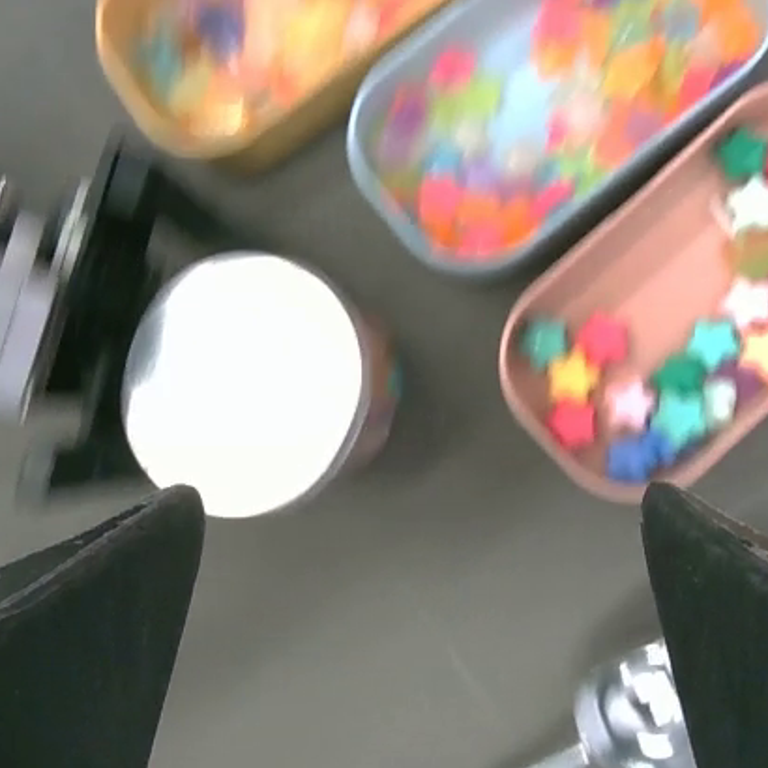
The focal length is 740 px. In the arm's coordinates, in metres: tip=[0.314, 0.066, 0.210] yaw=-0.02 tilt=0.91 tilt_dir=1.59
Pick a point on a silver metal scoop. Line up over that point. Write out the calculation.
Silver metal scoop: pixel (630, 720)
Where the gripper would land: (450, 459)
Error right in the picture ~ 0.077 m
Error up in the picture ~ -0.108 m
Picture right, in the arm's axes = (cos(yaw), sin(yaw)) = (cos(-0.02), sin(-0.02)) = (1.000, -0.020)
Picture up, in the arm's axes = (-sin(yaw), cos(yaw)) = (0.020, 1.000)
Move = error right * picture right + error up * picture up = 0.077 * (1.000, -0.020) + (-0.108) * (0.020, 1.000) = (0.075, -0.110) m
Target = tip + move = (0.314, 0.066) + (0.075, -0.110) = (0.389, -0.044) m
Distance to move = sqrt(0.075**2 + (-0.110)**2) = 0.133 m
Lined up to begin with (within 0.02 m)? 0.133 >= 0.02, so no
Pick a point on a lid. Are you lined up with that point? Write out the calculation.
Lid: pixel (242, 396)
Where the gripper would land: (450, 459)
Error right in the picture ~ -0.069 m
Error up in the picture ~ 0.026 m
Picture right, in the arm's axes = (cos(yaw), sin(yaw)) = (cos(-0.02), sin(-0.02)) = (1.000, -0.020)
Picture up, in the arm's axes = (-sin(yaw), cos(yaw)) = (0.020, 1.000)
Move = error right * picture right + error up * picture up = -0.069 * (1.000, -0.020) + 0.026 * (0.020, 1.000) = (-0.068, 0.027) m
Target = tip + move = (0.314, 0.066) + (-0.068, 0.027) = (0.246, 0.093) m
Distance to move = sqrt((-0.068)**2 + 0.027**2) = 0.073 m
Lined up (within 0.02 m)? 0.073 >= 0.02, so no
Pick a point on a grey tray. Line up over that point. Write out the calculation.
Grey tray: pixel (480, 17)
Where the gripper would land: (450, 459)
Error right in the picture ~ 0.013 m
Error up in the picture ~ 0.199 m
Picture right, in the arm's axes = (cos(yaw), sin(yaw)) = (cos(-0.02), sin(-0.02)) = (1.000, -0.020)
Picture up, in the arm's axes = (-sin(yaw), cos(yaw)) = (0.020, 1.000)
Move = error right * picture right + error up * picture up = 0.013 * (1.000, -0.020) + 0.199 * (0.020, 1.000) = (0.017, 0.199) m
Target = tip + move = (0.314, 0.066) + (0.017, 0.199) = (0.331, 0.265) m
Distance to move = sqrt(0.017**2 + 0.199**2) = 0.200 m
Lined up to begin with (within 0.02 m)? 0.200 >= 0.02, so no
